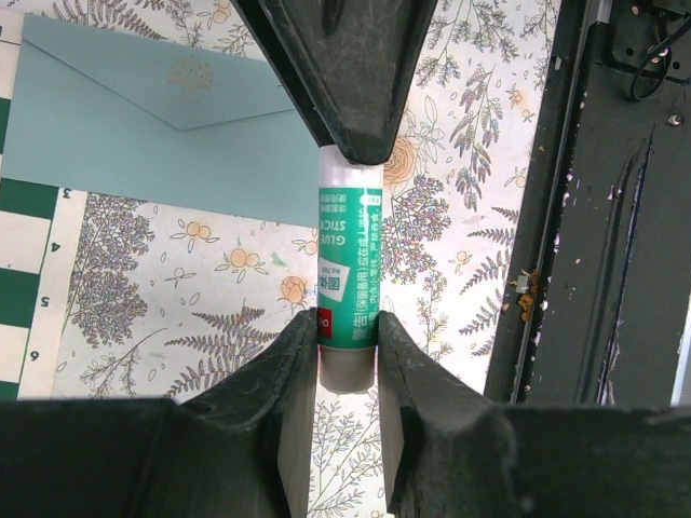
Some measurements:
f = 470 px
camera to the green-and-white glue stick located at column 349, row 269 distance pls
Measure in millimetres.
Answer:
134
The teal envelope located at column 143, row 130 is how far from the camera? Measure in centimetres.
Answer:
31.8
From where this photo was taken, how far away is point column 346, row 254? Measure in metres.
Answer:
0.134
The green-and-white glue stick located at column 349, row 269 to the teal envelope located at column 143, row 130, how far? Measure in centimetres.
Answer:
24.8
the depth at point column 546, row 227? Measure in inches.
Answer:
14.0
